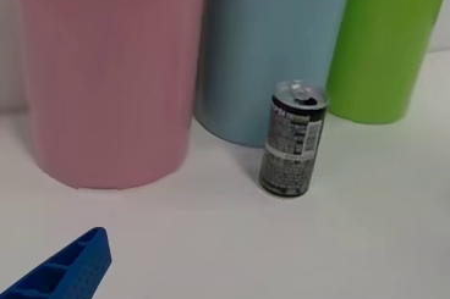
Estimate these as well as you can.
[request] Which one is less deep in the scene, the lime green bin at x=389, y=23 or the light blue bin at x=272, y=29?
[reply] light blue bin
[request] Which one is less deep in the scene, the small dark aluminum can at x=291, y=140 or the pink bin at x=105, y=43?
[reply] pink bin
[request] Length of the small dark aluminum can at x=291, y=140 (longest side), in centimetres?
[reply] 11.0
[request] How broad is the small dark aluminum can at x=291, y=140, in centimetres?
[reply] 4.9
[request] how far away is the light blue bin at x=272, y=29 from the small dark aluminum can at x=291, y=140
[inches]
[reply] 4.5
